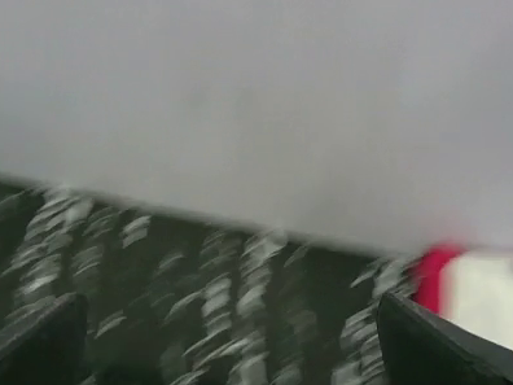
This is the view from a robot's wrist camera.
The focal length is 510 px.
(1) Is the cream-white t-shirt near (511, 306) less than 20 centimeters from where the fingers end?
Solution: nope
